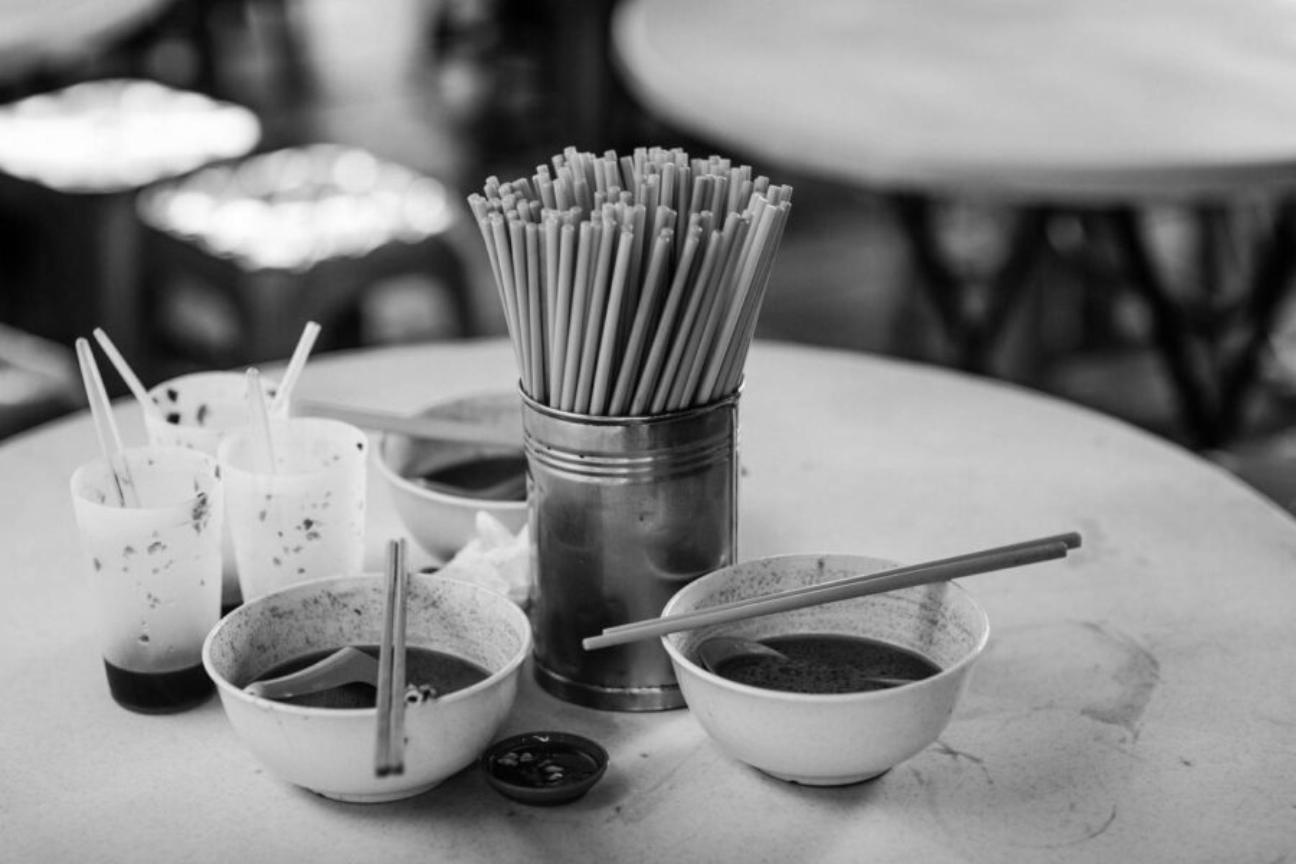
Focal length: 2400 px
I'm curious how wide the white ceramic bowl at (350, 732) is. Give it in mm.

143

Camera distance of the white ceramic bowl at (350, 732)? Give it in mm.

1062

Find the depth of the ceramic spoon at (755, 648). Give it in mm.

1154

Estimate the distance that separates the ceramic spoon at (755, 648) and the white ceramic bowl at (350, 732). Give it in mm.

208

